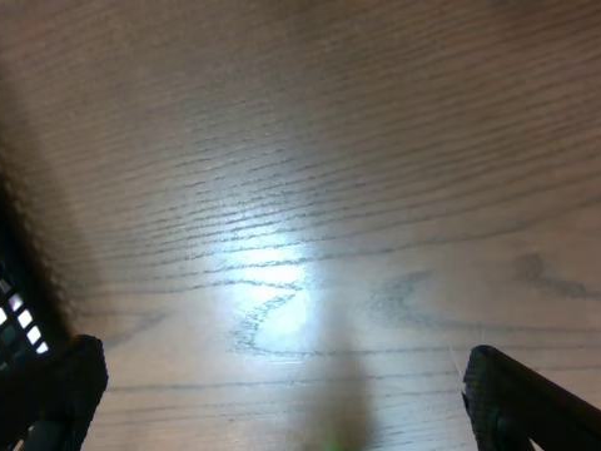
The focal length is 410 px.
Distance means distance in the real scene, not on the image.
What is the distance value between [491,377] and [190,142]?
17.2 cm

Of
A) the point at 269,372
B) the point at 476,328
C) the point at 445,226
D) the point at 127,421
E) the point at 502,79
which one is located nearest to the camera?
the point at 502,79

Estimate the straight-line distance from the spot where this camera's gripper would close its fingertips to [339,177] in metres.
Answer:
0.132

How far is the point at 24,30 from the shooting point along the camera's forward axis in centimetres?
18.9

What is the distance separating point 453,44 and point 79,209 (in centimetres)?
21.2

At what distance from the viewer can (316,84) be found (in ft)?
0.630

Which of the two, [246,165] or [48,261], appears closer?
[246,165]

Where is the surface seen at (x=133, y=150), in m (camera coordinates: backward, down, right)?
(-0.211, -0.039, -0.089)

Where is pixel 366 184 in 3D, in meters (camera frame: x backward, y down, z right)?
(-0.211, -0.021, 0.033)

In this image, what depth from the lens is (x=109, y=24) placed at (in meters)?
0.186

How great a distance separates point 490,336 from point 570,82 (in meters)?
0.142

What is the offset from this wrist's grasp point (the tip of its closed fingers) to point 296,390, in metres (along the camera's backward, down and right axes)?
(-0.178, 0.076, 0.001)

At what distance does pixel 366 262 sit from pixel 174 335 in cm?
13.2

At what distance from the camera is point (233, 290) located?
0.796 ft

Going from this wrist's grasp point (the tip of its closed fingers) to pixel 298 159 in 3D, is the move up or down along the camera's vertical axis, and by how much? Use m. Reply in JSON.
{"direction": "up", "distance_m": 0.068}

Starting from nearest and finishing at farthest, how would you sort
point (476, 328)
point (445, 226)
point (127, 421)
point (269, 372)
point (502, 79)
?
point (502, 79) → point (445, 226) → point (476, 328) → point (269, 372) → point (127, 421)

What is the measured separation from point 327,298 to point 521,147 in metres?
0.128

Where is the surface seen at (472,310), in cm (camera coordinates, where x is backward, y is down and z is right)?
(-23.7, 4.9, 9.9)

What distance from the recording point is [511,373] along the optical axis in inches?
3.12

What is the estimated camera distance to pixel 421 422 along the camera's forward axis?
27.7 cm

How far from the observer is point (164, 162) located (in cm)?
21.2

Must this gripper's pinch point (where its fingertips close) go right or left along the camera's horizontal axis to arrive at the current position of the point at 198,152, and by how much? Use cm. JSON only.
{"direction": "left", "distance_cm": 4.9}

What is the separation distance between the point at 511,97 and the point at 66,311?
0.283 meters

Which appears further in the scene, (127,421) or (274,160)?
(127,421)

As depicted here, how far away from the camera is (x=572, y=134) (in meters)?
0.194

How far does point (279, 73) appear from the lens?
0.626ft

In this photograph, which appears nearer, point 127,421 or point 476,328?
point 476,328
